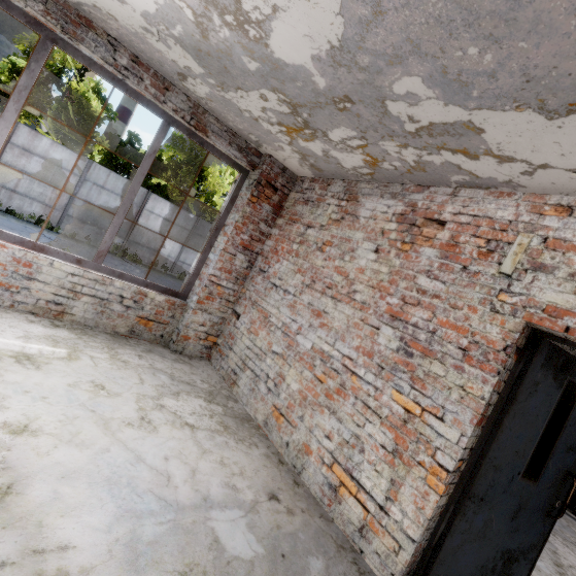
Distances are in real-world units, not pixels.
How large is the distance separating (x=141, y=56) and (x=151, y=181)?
23.7m

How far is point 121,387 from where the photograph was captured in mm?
3345

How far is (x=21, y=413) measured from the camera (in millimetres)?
2433

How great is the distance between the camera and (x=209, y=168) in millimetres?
26237

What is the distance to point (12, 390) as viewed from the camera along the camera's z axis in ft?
8.60

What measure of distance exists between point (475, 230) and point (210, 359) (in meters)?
3.98

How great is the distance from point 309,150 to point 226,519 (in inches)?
146

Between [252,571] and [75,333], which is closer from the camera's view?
[252,571]

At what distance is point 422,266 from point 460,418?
52.5 inches

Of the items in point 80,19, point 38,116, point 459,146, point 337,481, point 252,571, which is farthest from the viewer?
point 38,116

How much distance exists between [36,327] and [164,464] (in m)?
2.31

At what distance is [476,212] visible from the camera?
9.43 feet

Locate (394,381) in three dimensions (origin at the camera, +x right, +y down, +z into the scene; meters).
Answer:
(0.94, 0.82, 2.93)

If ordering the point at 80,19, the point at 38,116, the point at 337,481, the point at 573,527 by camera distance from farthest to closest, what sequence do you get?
the point at 38,116 → the point at 573,527 → the point at 80,19 → the point at 337,481

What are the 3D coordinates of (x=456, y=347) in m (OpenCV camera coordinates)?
(1.36, 0.48, 2.64)

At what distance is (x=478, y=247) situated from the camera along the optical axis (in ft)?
9.06

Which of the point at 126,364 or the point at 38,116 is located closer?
the point at 126,364

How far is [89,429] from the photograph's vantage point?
102 inches

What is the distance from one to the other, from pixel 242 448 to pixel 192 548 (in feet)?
4.20

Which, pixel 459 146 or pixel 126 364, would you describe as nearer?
pixel 459 146

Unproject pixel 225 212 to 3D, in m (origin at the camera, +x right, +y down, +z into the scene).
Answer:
(-0.94, -1.14, 4.96)

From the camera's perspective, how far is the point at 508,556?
2.81 metres

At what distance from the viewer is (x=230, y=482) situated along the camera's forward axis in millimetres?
2768
